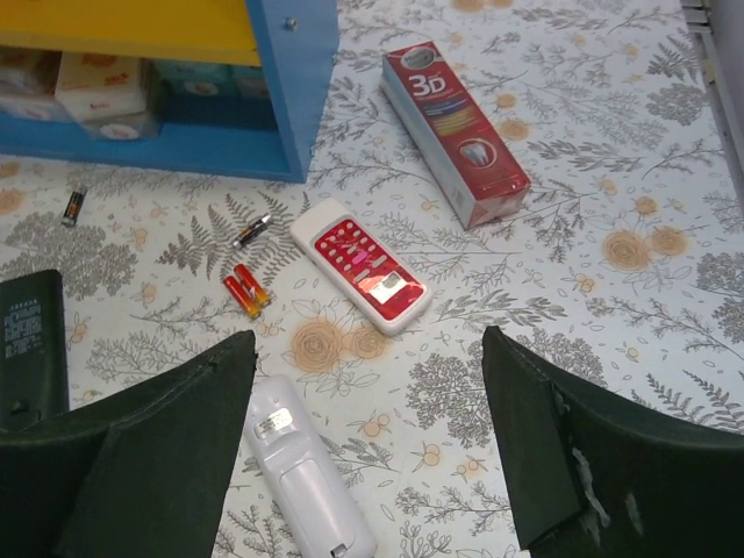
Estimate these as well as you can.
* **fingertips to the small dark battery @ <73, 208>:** 39.0 cm
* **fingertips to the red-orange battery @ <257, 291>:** 24.3 cm
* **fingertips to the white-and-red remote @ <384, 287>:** 21.8 cm
